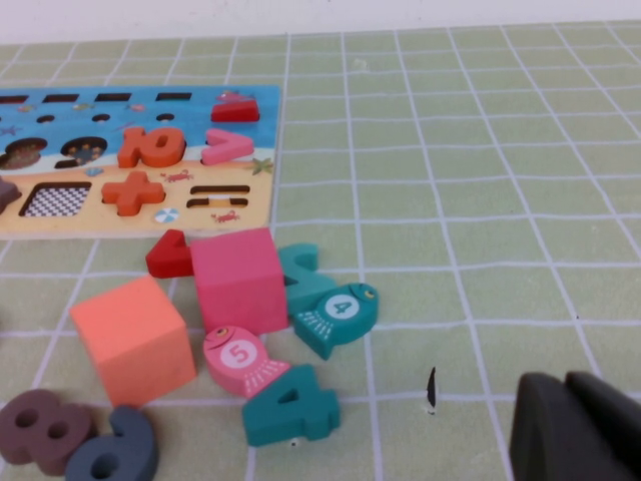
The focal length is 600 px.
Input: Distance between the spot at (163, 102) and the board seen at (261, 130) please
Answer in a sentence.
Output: I get 90 millimetres.
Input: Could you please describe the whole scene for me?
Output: A colourful puzzle board with a beach-like design lies on a pale green tiled surface, with some pieces in place and several slots empty. In front of it are a pink block, an orange block, and loose number and fish-shaped pieces in red, pink, teal, brown and dark blue. A dark, blurry shape shows at the lower right edge.
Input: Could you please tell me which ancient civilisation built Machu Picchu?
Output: The Inca civilisation
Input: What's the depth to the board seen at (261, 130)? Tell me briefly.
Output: 431 millimetres, roughly.
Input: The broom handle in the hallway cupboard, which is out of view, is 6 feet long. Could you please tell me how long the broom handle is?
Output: 6 feet
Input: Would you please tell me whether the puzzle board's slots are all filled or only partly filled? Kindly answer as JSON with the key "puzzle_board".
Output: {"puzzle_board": "partly filled"}
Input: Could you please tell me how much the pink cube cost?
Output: I'm sorry, but I can't tell its price from the photo.
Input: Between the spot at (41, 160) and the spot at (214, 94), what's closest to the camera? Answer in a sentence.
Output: It looks like the spot at (41, 160) is nearer.
